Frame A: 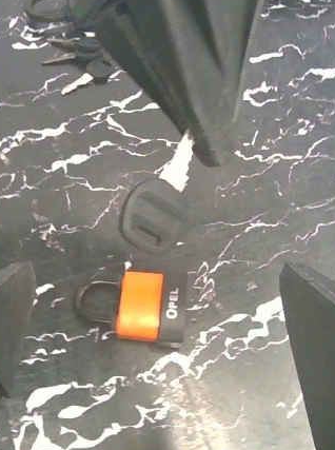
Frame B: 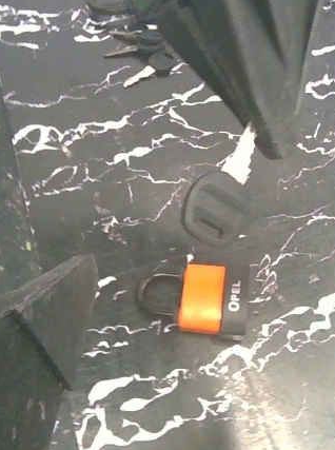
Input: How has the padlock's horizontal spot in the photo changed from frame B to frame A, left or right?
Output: left
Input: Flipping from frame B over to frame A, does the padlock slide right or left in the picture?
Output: left
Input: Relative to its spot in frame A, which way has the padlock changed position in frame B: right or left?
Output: right
